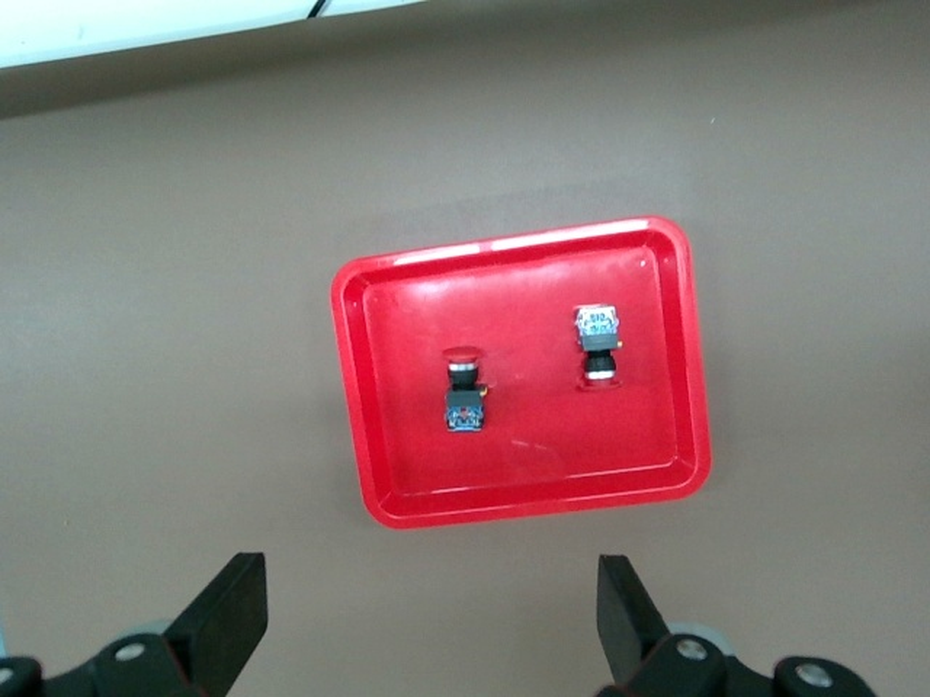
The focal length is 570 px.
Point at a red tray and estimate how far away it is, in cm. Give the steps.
Position in the image: (560, 443)
Opposite edges: (346, 393), (700, 354)
Size in the image = √((700 − 346)² + (393 − 354)²) = 356 px
Physical size ≈ 33.1 cm
Distance = focal length × physical size ÷ size in the image = 570 × 33.1 ÷ 356 = 53.0 cm
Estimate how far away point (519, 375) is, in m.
0.55
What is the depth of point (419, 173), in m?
0.54
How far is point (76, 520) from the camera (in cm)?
60.2
